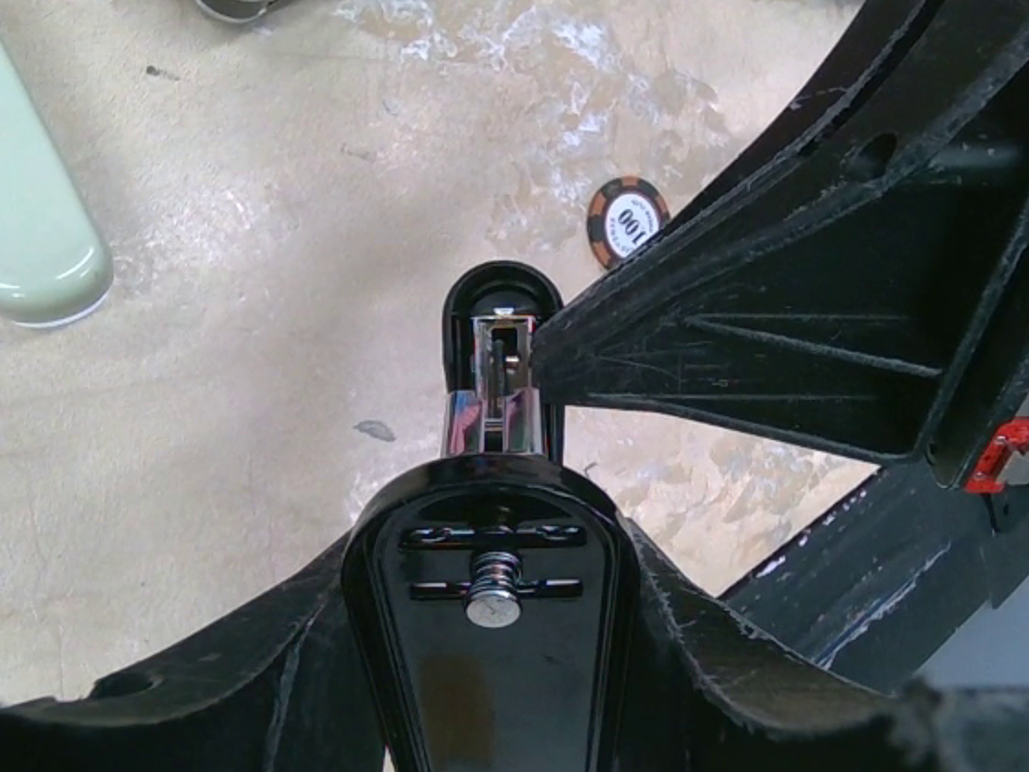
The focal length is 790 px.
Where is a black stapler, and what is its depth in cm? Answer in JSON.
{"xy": [492, 565], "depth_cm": 11.1}
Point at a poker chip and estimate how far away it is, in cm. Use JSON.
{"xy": [626, 222], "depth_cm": 31.1}
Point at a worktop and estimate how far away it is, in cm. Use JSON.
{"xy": [125, 448], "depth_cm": 22.7}
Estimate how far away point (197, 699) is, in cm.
6.6
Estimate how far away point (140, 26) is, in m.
0.222
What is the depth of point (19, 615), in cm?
21.6
